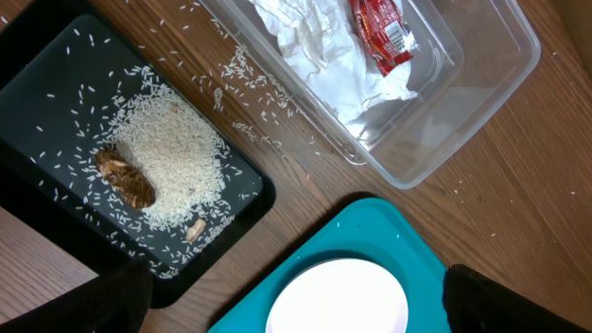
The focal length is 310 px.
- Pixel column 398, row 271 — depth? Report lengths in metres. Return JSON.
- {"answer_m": 0.403}
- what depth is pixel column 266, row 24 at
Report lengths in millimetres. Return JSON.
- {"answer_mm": 306}
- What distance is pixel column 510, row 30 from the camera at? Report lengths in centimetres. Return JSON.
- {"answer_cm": 26.6}
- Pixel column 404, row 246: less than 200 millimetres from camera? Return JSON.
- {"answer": false}
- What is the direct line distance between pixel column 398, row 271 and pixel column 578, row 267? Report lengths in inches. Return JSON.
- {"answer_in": 12.4}
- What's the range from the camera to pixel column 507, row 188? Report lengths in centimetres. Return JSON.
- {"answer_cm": 41.6}
